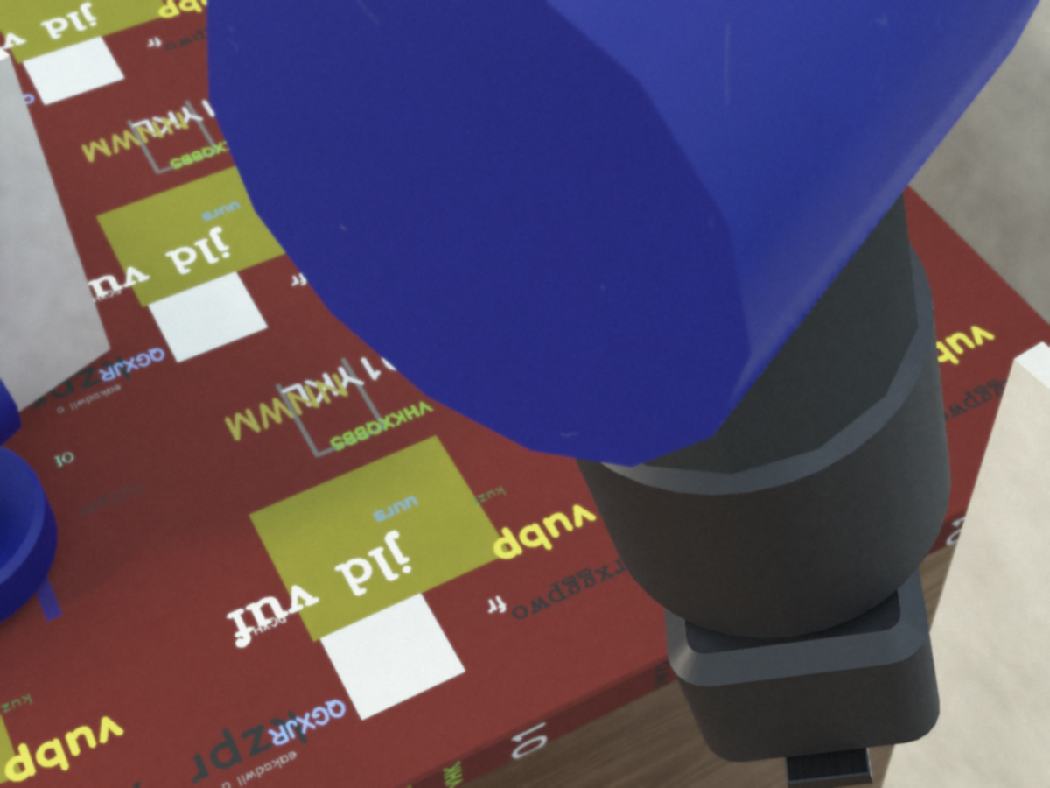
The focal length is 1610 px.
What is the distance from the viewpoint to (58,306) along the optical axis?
3.003 feet

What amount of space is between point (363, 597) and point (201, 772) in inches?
4.85

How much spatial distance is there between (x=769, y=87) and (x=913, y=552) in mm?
148

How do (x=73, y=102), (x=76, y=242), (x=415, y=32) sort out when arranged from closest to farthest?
(x=415, y=32), (x=76, y=242), (x=73, y=102)

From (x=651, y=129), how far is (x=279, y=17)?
5.6 cm

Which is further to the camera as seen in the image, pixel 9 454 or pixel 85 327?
pixel 85 327

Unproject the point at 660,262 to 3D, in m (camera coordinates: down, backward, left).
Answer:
(-0.016, -0.192, -0.016)

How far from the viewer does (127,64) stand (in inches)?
44.87

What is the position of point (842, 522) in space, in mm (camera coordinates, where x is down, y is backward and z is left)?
(23, -285, -56)

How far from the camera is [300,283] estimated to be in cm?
99.7

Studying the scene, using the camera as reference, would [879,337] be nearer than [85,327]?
Yes

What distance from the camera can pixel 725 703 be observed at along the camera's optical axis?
328mm

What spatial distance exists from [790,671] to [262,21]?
0.17 meters

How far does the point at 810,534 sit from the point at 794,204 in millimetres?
106

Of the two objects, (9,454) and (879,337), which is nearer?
(879,337)

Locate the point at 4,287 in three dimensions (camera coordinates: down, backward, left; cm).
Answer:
(-5.8, -87.8, 28.3)

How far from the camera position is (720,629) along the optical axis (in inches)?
12.52

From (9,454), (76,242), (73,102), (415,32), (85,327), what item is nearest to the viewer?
(415,32)

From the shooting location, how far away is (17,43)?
115.9 cm

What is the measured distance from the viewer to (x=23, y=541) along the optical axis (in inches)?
32.92

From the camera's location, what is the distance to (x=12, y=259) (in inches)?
34.31

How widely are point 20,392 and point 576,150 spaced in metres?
0.80

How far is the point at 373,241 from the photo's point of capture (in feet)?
0.74
